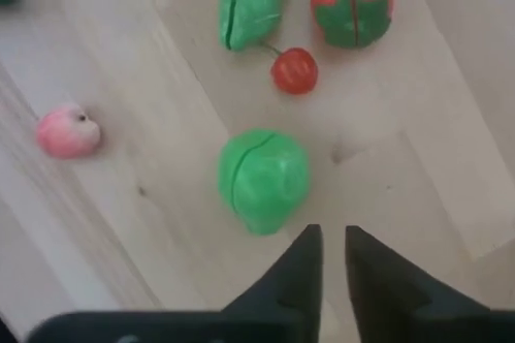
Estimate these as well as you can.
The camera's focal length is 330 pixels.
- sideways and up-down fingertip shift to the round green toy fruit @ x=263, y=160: Left 3 cm / up 1 cm.
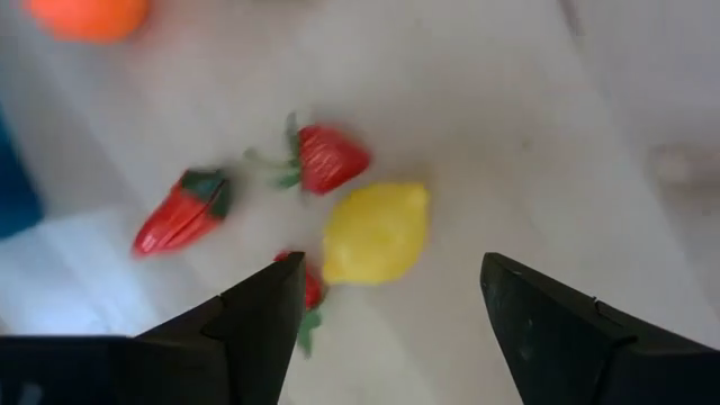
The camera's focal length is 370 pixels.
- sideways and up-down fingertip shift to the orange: Left 13 cm / up 8 cm.
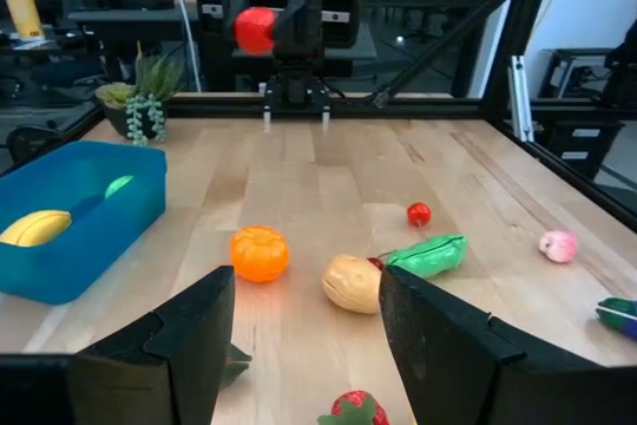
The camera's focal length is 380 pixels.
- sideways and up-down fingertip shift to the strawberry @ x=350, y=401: Right 3 cm / down 11 cm.
